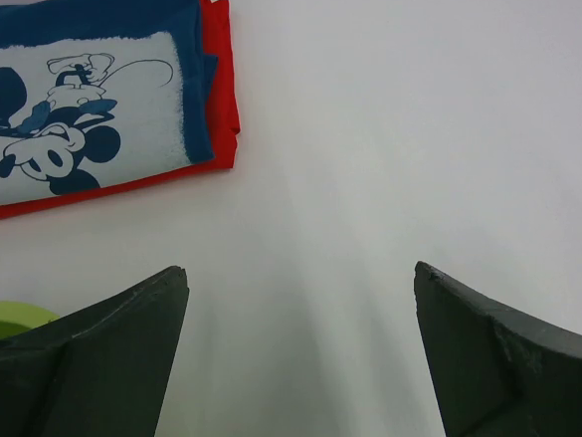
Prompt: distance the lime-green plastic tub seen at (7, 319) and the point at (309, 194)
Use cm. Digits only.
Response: 18.4

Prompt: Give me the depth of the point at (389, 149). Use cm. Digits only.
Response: 29.3

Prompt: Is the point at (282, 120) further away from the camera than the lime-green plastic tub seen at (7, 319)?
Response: Yes

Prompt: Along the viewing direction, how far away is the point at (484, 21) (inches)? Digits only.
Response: 14.7

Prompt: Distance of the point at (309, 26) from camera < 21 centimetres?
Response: No

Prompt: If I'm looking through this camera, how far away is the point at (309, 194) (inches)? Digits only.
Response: 10.8

